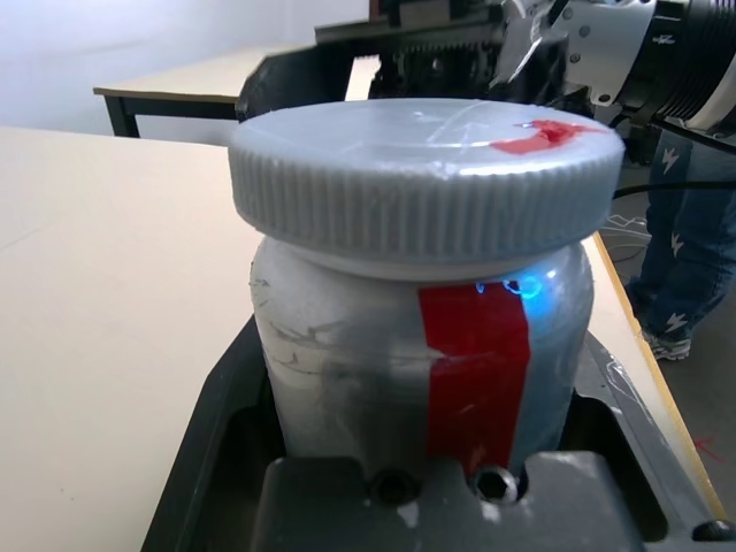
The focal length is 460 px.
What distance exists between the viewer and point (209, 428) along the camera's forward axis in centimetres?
7.6

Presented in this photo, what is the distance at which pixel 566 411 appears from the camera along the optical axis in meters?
0.079

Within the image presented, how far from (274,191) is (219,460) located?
43mm

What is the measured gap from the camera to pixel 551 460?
6.3cm

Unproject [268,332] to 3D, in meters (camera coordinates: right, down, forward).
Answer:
(-0.017, 0.009, 0.075)

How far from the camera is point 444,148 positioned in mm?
62

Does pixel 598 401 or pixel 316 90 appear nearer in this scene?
pixel 598 401

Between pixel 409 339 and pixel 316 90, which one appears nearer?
pixel 409 339

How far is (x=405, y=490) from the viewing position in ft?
0.206

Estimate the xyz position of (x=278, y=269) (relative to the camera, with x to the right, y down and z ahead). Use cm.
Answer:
(-1.4, -0.1, 7.2)

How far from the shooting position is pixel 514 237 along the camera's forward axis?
58mm

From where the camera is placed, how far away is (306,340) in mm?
70

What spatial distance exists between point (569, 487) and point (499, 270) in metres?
0.030

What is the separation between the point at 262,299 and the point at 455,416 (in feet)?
0.118

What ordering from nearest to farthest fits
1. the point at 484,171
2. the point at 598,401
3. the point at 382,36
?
the point at 484,171 < the point at 598,401 < the point at 382,36

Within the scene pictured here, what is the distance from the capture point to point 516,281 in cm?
6.5

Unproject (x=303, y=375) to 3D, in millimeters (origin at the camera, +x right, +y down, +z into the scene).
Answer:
(-10, 16, 72)

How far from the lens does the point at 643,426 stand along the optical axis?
0.072 m

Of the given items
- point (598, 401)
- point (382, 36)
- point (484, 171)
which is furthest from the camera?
point (382, 36)

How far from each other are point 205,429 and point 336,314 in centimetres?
3.2

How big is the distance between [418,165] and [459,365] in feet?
0.093

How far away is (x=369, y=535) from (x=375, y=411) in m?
0.018
